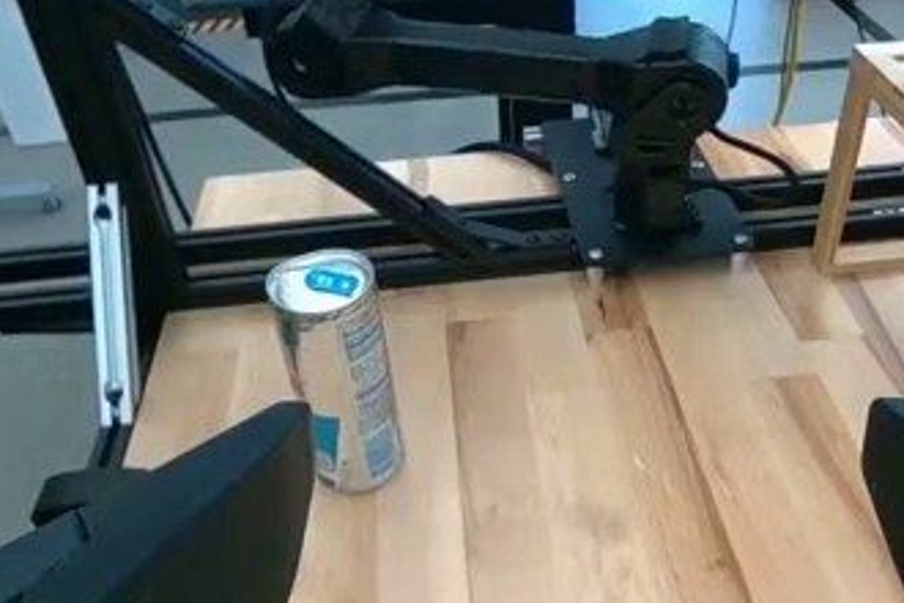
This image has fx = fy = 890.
**Question:** what sideways move puts the gripper in line with the white can @ (324, 283), in m?
**Answer:** 0.103 m to the left

**Question:** How far must you still advance to be level with the white can @ (324, 283), in m?
**Answer:** Approx. 0.305 m

